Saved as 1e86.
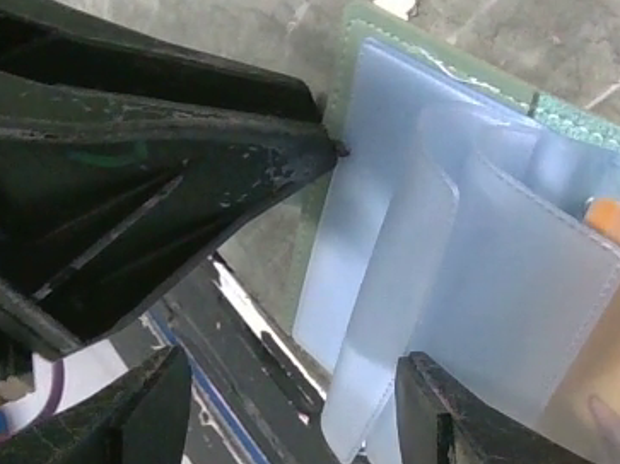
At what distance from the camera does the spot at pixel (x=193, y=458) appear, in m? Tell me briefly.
Depth: 0.305 m.
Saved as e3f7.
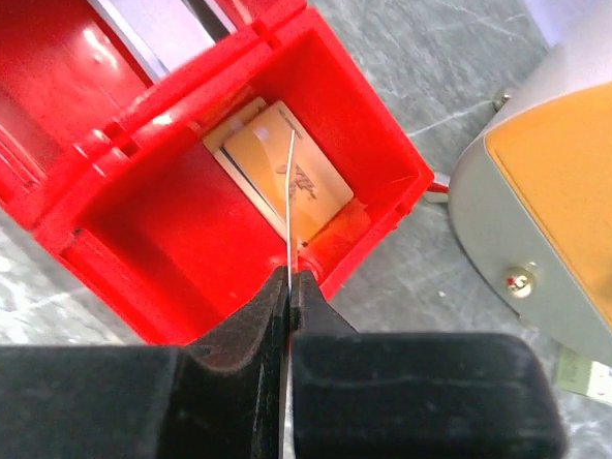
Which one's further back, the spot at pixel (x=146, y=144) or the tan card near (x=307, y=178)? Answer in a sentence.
The tan card near (x=307, y=178) is further away.
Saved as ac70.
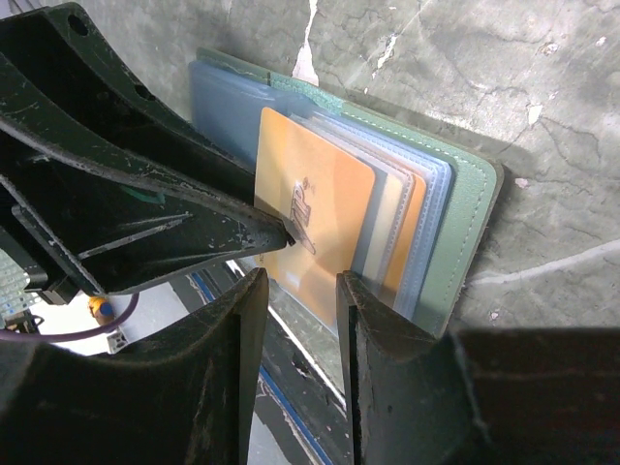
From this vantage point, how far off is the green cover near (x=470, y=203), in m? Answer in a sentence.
It's roughly 0.108 m from the lens.
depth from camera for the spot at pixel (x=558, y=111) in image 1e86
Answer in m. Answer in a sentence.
I'd estimate 0.132 m.
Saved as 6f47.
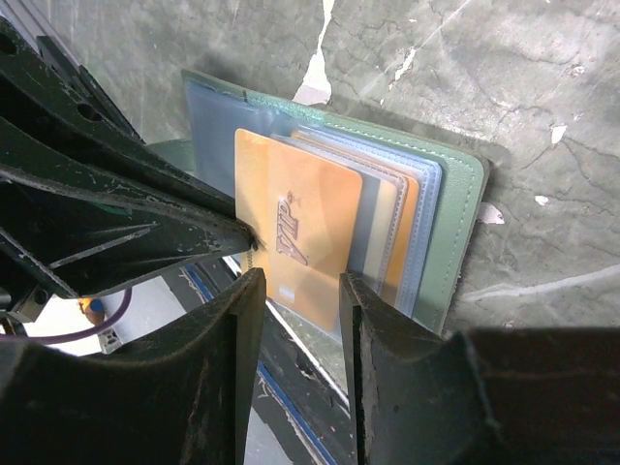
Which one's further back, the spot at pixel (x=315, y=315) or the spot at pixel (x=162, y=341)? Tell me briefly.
The spot at pixel (x=315, y=315).
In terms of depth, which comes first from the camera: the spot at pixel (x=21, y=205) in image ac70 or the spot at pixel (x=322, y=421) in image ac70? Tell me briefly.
Going with the spot at pixel (x=21, y=205) in image ac70.
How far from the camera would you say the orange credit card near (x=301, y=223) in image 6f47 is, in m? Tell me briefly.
Close to 0.153 m.
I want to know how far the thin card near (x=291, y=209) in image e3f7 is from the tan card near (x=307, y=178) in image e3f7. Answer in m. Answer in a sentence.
I get 0.025 m.
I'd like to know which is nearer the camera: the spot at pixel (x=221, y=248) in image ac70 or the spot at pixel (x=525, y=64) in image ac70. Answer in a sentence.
That would be the spot at pixel (x=525, y=64) in image ac70.
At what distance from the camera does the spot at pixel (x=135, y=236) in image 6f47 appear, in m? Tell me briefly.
0.157 m from the camera.
